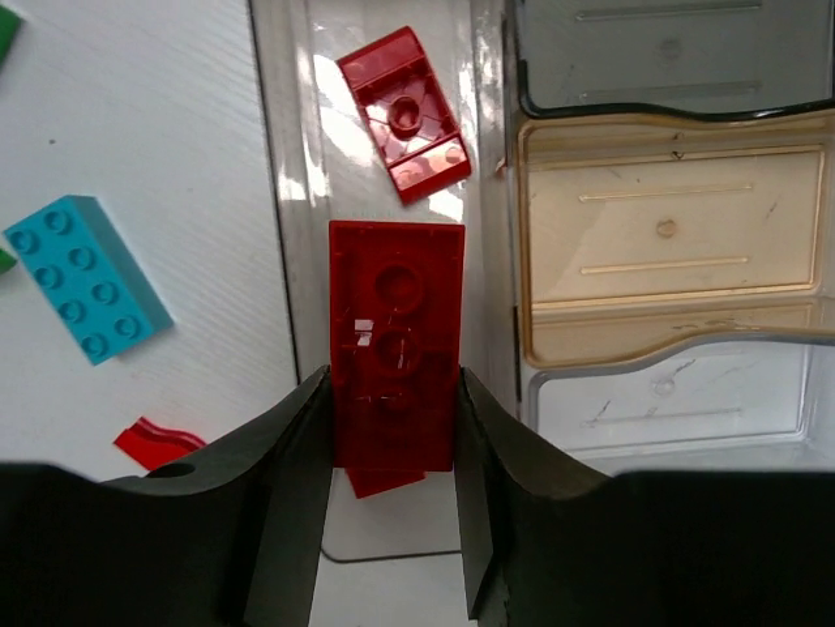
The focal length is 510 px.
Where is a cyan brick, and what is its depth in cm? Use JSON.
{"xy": [85, 277], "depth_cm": 20.4}
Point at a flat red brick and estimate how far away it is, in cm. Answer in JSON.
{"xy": [395, 302], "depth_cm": 12.5}
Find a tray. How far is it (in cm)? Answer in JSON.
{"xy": [667, 234], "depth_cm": 22.7}
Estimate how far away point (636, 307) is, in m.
0.233
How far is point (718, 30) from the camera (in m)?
0.211
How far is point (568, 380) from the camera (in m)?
0.240
